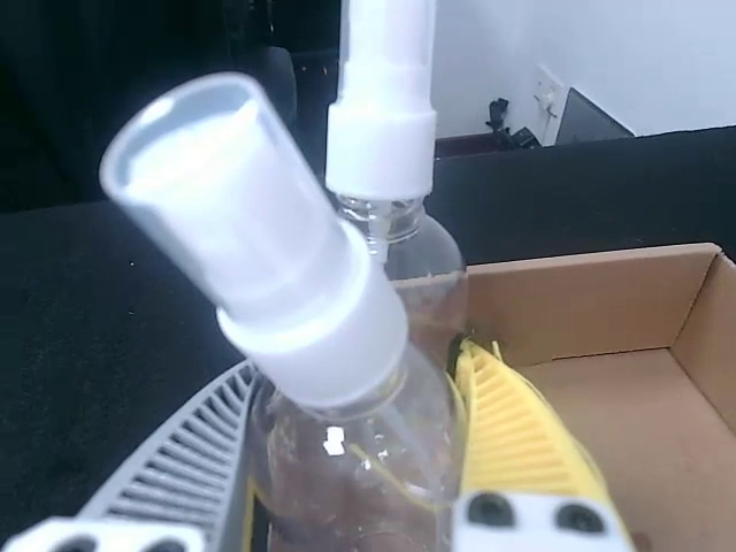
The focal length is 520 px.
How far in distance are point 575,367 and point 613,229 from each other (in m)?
0.115

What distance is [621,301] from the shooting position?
0.188m

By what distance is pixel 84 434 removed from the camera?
20.8 centimetres

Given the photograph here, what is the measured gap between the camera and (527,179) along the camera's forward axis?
13.05 inches

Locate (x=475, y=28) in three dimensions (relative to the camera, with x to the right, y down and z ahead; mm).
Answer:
(362, -724, 1574)

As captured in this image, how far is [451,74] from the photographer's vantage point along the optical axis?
167.5 cm

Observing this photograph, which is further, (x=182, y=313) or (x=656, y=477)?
(x=182, y=313)

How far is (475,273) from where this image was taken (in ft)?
0.574

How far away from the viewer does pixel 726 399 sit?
18.8cm

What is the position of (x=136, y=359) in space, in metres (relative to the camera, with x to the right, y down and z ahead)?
(-0.099, 0.040, 0.236)

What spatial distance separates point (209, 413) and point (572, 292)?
5.27 inches

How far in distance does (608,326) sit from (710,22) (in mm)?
902

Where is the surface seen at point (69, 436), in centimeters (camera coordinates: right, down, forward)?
(-11.3, 6.6, 20.7)

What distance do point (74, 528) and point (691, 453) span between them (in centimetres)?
20.1

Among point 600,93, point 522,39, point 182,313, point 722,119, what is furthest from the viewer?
point 522,39

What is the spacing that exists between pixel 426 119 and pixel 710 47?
3.245ft

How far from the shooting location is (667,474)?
18.5 cm

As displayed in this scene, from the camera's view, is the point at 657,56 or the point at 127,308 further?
the point at 657,56

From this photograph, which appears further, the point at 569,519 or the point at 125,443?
the point at 125,443

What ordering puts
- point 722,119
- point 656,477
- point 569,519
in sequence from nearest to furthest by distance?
point 569,519, point 656,477, point 722,119

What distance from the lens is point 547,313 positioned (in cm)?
19.0

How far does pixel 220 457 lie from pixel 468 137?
1.835 m

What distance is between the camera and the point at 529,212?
1.004 ft
